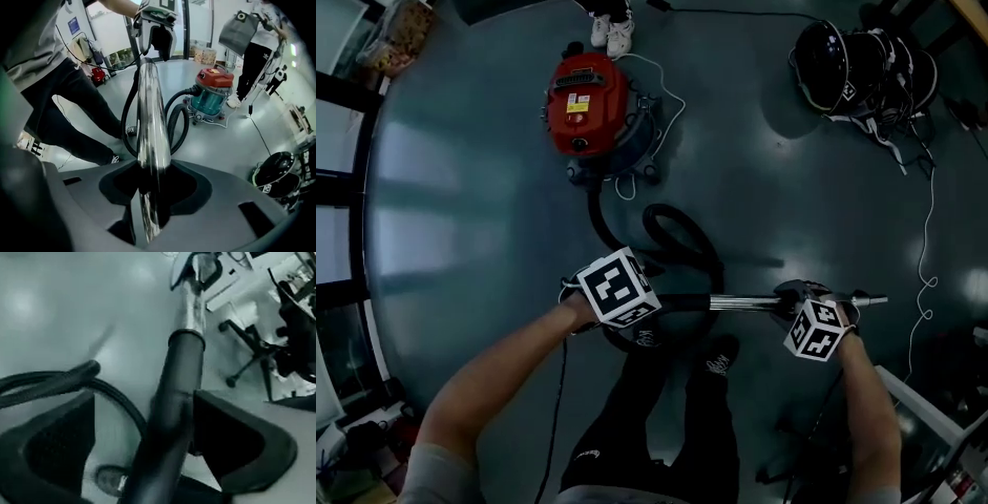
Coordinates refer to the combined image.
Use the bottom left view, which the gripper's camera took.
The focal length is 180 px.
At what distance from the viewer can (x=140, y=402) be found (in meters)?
0.78

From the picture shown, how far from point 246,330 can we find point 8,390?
1.60 metres

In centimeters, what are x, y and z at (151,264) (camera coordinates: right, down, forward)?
(-4.1, -74.3, 102.1)

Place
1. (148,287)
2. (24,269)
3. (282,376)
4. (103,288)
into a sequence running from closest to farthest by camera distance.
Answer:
(24,269)
(103,288)
(148,287)
(282,376)

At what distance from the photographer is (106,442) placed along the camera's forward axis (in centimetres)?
67.0

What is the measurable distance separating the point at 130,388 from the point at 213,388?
518mm

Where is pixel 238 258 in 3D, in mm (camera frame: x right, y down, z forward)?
(126, -166, 213)

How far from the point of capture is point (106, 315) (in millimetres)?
759

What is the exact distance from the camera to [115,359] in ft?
2.46

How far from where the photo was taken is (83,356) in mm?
673

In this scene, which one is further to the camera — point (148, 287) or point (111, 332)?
point (148, 287)

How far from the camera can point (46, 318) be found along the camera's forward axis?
1.978ft

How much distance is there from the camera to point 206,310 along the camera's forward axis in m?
1.22

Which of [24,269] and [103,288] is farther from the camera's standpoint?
[103,288]

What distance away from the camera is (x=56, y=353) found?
61.3cm

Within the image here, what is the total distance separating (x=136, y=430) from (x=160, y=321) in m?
0.56

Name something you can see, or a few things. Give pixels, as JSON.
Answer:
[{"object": "black cuff", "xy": [163, 444]}]

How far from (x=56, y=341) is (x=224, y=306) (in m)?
1.31
